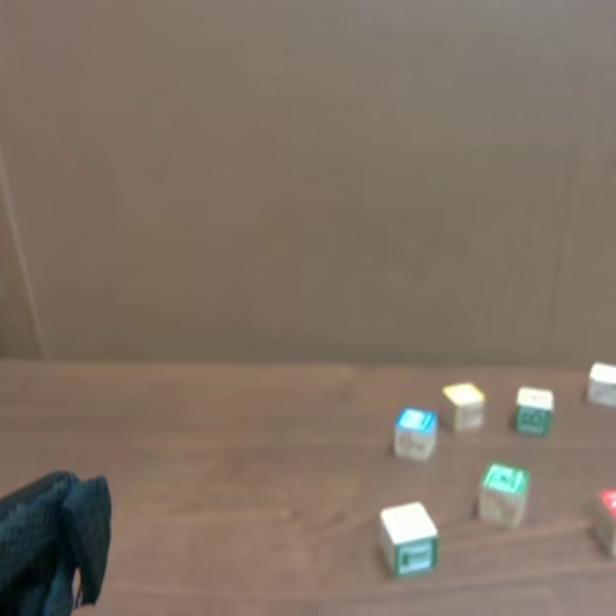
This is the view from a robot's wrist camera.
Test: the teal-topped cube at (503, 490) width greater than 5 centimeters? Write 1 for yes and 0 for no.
0
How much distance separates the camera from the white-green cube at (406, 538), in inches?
14.1 inches
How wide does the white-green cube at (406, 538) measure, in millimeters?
37 millimeters
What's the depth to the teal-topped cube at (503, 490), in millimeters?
399 millimeters
